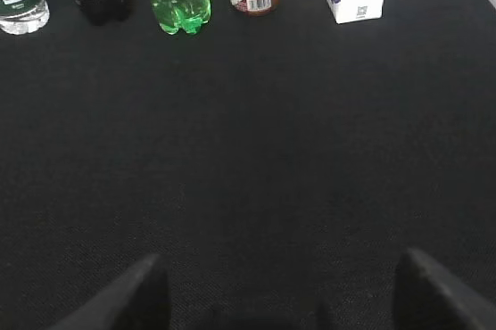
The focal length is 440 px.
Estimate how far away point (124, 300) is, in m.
0.088
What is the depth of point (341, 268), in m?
0.280
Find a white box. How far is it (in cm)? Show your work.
Pixel: (348, 10)
Edge pixels: (331, 10), (381, 10)
Size in the image = 381 − 331 = 50 px
Physical size ≈ 5.0 cm
Depth = focal length × physical size ÷ size in the image = 440 × 5.0 ÷ 50 = 44.0 cm
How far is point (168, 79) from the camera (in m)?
0.396
